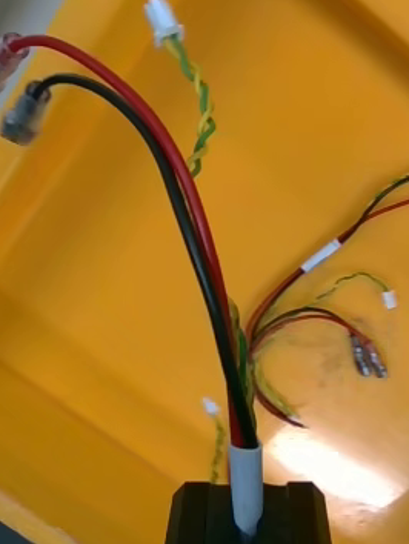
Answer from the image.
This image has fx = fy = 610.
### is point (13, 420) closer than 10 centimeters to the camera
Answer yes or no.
no

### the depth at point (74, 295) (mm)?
327 millimeters or so.

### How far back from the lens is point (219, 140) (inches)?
Estimated at 10.8 inches.

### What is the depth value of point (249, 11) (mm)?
About 246 millimeters.

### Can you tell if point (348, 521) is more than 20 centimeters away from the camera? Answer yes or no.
yes

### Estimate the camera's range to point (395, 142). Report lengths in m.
Looks like 0.258 meters.

